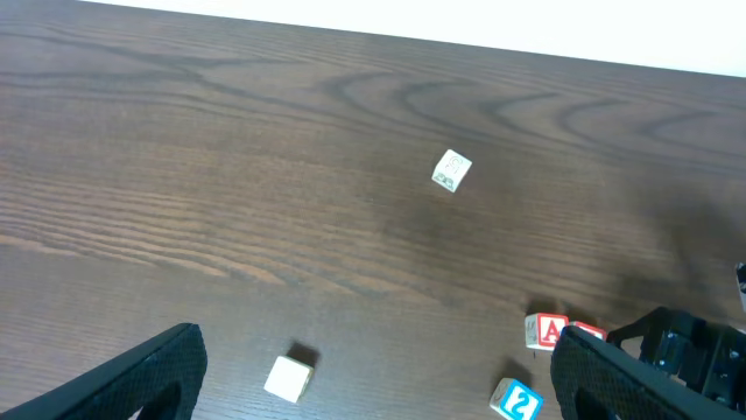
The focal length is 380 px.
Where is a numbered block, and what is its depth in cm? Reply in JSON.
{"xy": [516, 401], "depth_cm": 32.7}
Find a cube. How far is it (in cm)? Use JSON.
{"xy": [544, 324], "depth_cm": 35.0}
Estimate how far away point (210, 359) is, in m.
0.362
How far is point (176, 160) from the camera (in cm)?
44.0
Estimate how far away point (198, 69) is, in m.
0.490
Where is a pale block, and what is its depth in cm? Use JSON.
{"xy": [451, 168], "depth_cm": 41.0}
